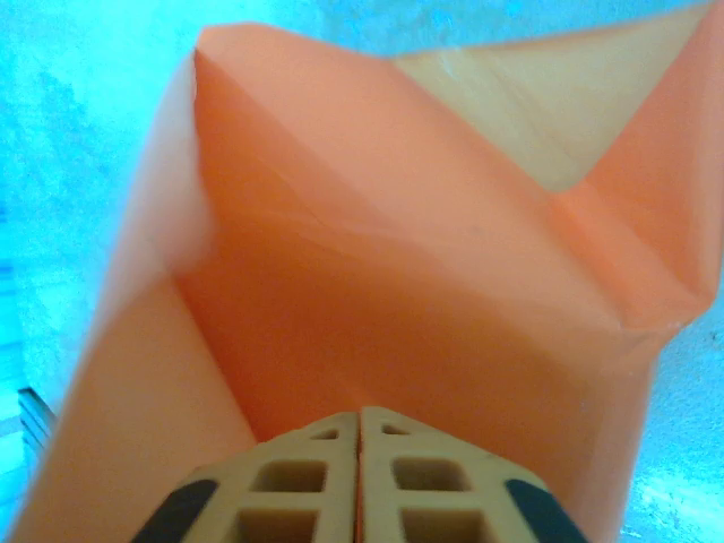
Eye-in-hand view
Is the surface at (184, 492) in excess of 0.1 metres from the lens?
nope
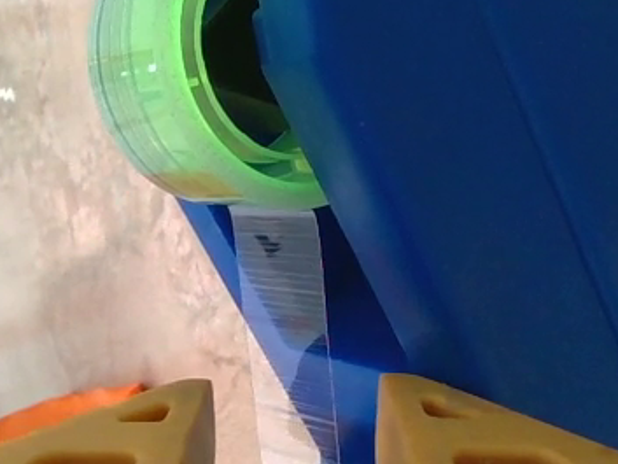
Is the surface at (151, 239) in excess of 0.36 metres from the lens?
nope
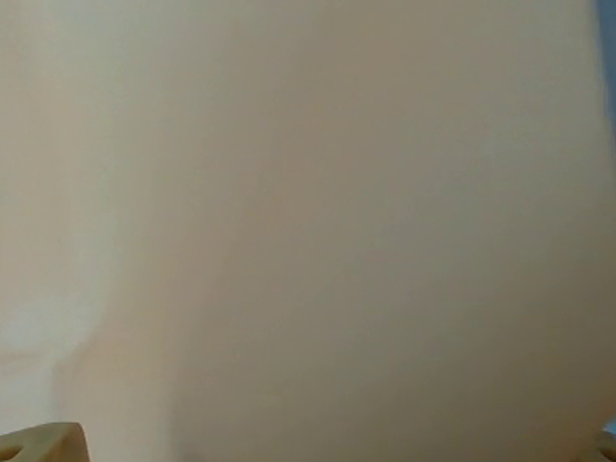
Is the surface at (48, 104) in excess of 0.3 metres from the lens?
nope
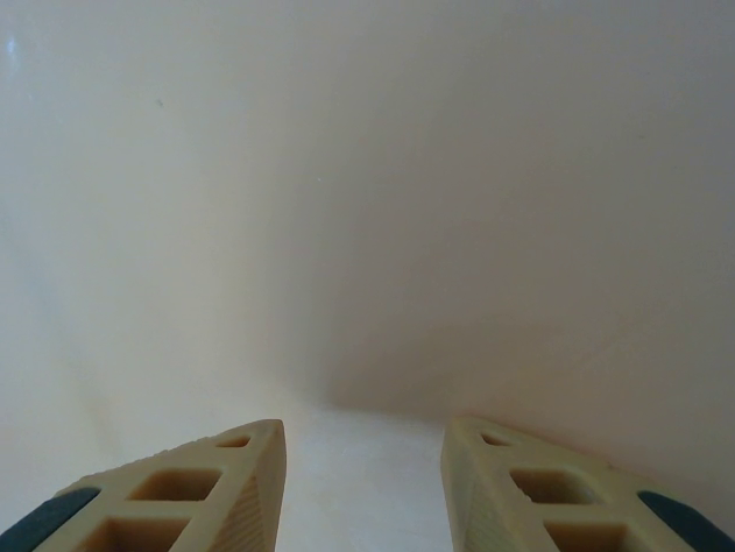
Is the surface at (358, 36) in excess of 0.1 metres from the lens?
nope
